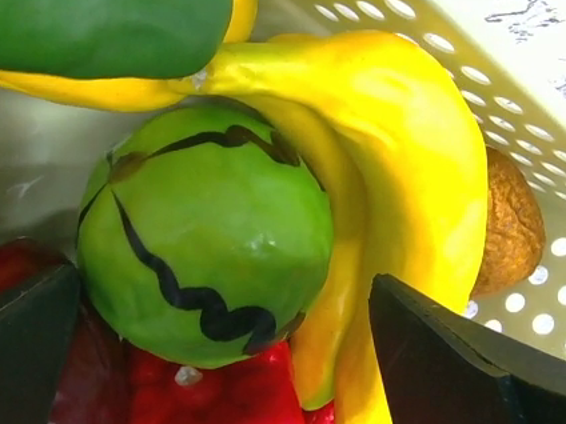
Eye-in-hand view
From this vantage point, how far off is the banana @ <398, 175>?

14.6 centimeters, roughly.

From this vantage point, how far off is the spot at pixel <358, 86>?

12.8 centimeters, roughly.

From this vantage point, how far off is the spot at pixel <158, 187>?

13.1 centimeters, roughly.

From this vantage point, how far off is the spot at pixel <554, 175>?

19.1 centimeters, roughly.

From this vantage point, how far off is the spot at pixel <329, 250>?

15.2 centimeters, roughly.

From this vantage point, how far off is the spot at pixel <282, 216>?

13.5 centimeters, roughly.

